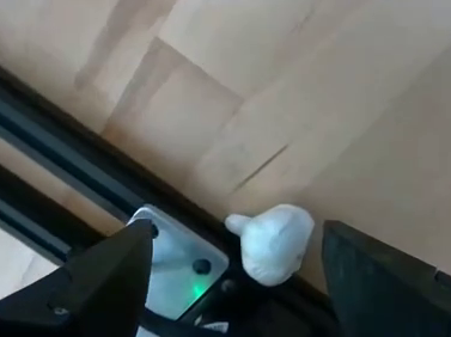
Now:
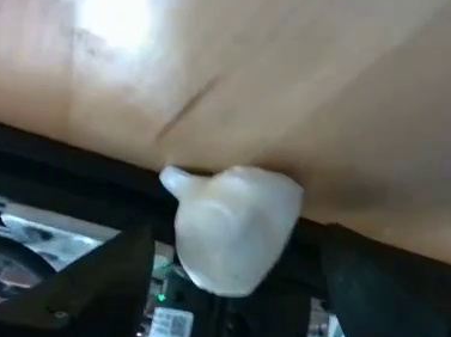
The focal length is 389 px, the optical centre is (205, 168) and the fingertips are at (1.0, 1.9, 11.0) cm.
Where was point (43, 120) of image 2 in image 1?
[175, 174]
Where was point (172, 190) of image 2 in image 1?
[234, 230]
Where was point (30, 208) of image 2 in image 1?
[157, 208]
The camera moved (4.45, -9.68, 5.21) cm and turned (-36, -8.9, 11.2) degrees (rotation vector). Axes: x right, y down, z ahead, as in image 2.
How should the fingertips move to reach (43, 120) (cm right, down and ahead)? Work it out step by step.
Same point in image 1: (175, 174)
Lens distortion: small
Corrected for the turn = (175, 174) rotated by (36, 8.9, -11.2) degrees = (211, -103)
Parallax in y = -103 - 120 = -223 px
Pixels from centre = -103 - 168 = -271 px
Depth = (focal length * move down - pixels from centre * move ahead) / parallax = (389 * (-9.68) - (-271) * 5.21) / (-223) = (-3765.52 - (-1411.91)) / (-223) = -2353.61 / (-223) = 10.6 cm
Right of the camera = (x - centre x) * depth / focal length = (43 - 205) * 10.6 / 389 = -4.4 cm
Down from the camera = (y - centre y) * depth / focal length = (120 - 168) * 10.6 / 389 = -1.3 cm
Offset = (right, down, depth) - fingertips = (-4.4, -1.3, 10.6) - (1.0, 1.9, 11.0) = (-5.4, -3.2, -0.4) cm
Would the fingertips close on that exact spot? no
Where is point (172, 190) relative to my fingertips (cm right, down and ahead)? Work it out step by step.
Same point in image 1: (234, 230)
Lens distortion: small
Corrected for the turn = (234, 230) rotated by (36, 8.9, -11.2) degrees = (291, -46)
Parallax in y = -46 - 190 = -236 px
Pixels from centre = -46 - 168 = -214 px
Depth = (focal length * move down - pixels from centre * move ahead) / parallax = (389 * (-9.68) - (-214) * 5.21) / (-236) = (-3765.52 - (-1114.94)) / (-236) = -2650.58 / (-236) = 11.2 cm
Right of the camera = (x - centre x) * depth / focal length = (172 - 205) * 11.2 / 389 = -1.0 cm
Down from the camera = (y - centre y) * depth / focal length = (190 - 168) * 11.2 / 389 = 0.6 cm
Offset = (right, down, depth) - fingertips = (-1.0, 0.6, 11.2) - (1.0, 1.9, 11.0) = (-2.0, -1.3, 0.2) cm
Would the fingertips close on that exact spot? maybe
